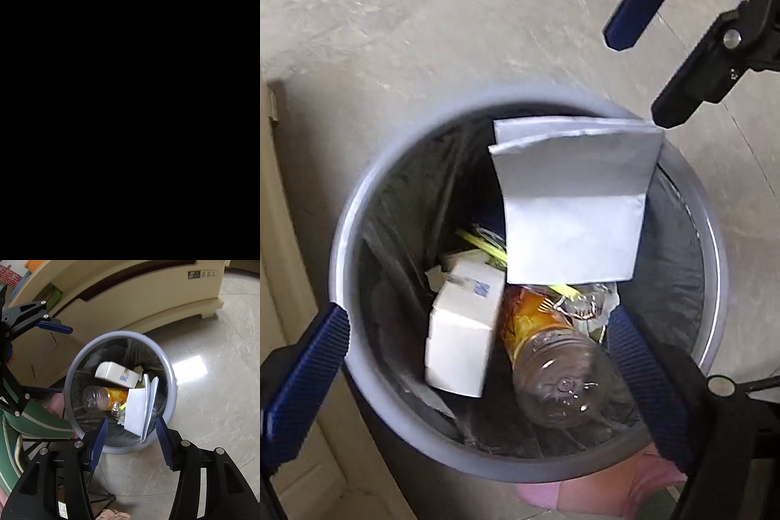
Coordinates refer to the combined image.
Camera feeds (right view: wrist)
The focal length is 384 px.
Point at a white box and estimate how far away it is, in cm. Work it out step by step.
Location: (461, 342)
Edges: (431, 315), (496, 328)
Size in the image = √((496 − 431)² + (328 − 315)²) = 66 px
Real size ≈ 4.2 cm
Depth = focal length × real size ÷ size in the image = 384 × 4.2 ÷ 66 = 24.4 cm
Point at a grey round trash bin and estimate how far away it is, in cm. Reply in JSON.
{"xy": [352, 224], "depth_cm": 20.4}
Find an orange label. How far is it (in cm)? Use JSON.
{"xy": [532, 319], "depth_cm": 28.0}
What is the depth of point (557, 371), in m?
0.24
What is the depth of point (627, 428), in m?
0.19
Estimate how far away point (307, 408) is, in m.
0.08
